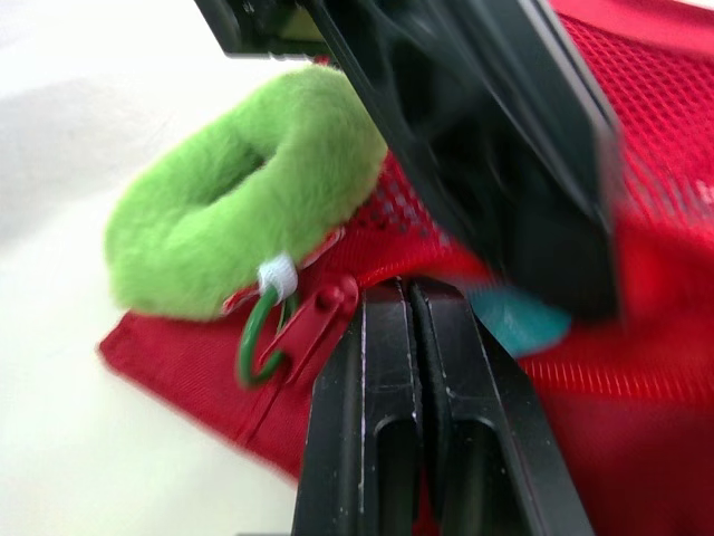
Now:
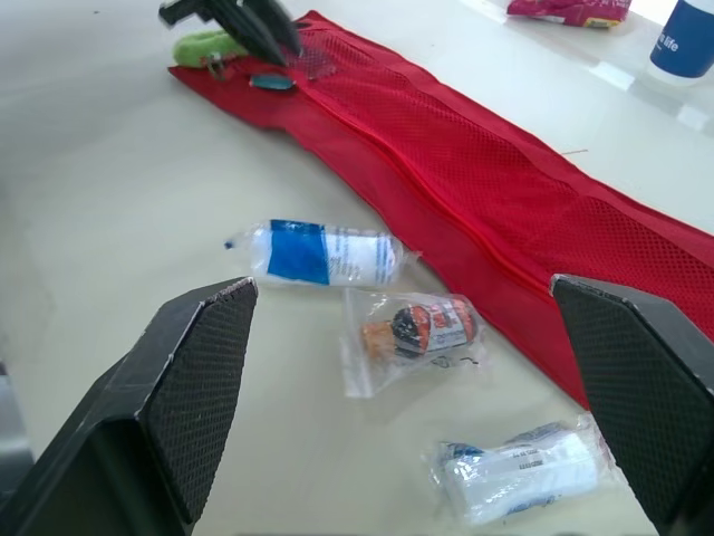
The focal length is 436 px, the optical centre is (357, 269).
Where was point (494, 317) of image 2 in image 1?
out of view
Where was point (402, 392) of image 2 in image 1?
out of view
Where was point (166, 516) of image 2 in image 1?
on the gripper
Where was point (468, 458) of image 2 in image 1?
out of view
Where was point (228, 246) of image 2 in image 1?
out of view
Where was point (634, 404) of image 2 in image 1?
on the gripper
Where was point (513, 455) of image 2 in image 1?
out of view
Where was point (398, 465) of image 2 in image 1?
out of view
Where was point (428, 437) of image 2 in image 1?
out of view
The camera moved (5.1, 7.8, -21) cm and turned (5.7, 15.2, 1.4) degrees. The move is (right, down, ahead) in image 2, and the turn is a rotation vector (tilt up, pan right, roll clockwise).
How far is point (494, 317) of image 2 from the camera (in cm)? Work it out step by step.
In image 1: out of view, so can't triangulate
Depth by eye ≈ 25.3 cm
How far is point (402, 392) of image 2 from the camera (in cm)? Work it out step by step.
In image 1: out of view, so can't triangulate
Depth by eye ≈ 22.6 cm
